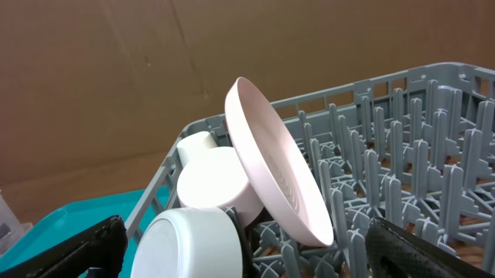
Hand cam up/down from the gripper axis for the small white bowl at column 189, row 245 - Down.
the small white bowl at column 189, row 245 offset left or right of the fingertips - 4 centimeters left.
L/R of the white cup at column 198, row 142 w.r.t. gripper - Left.
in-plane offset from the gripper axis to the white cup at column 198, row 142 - 7 centimeters left, then 10 centimeters down.
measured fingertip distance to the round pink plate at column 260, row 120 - 23 centimeters.
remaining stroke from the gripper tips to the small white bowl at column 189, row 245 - 7 centimeters.
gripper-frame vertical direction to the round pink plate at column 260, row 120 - Down.
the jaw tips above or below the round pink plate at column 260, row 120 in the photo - Below.
